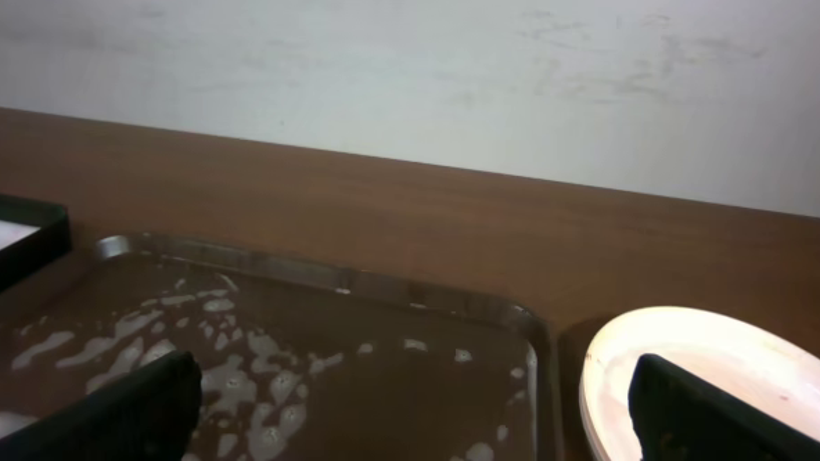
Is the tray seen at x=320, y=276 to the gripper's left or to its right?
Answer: left
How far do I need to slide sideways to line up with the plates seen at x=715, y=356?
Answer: 21.4 centimetres to the right
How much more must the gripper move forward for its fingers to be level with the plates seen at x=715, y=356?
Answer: approx. 17.5 centimetres
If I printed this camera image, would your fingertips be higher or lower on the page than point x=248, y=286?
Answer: lower
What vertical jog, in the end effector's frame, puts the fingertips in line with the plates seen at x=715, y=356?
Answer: 15.5 centimetres down
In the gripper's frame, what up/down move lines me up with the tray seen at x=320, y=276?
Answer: 14.6 centimetres down
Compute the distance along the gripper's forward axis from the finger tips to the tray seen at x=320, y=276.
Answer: approx. 26.3 centimetres
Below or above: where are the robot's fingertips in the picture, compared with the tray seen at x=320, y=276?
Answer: below
